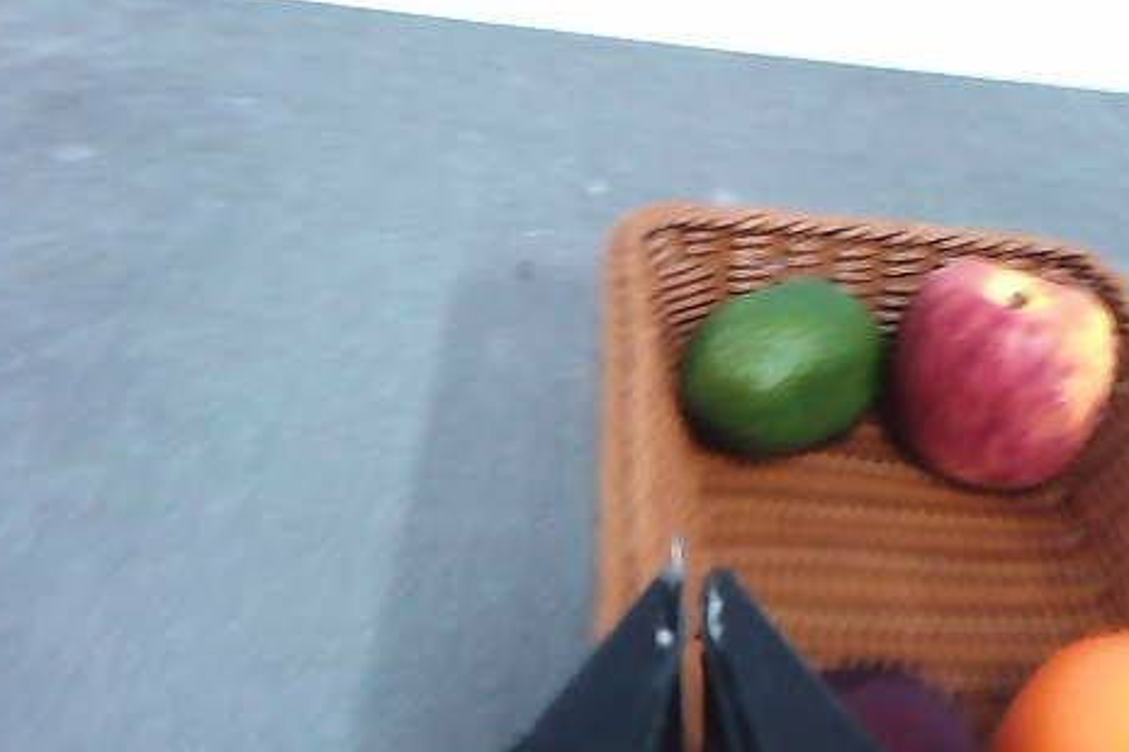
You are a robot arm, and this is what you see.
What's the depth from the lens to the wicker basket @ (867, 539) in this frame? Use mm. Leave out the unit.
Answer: 359
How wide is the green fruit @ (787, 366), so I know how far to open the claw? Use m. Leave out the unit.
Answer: 0.069
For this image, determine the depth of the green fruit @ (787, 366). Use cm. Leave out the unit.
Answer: 35.2
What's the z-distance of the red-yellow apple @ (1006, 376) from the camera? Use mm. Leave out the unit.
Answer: 346
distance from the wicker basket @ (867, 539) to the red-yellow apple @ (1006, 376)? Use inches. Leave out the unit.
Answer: 2.7
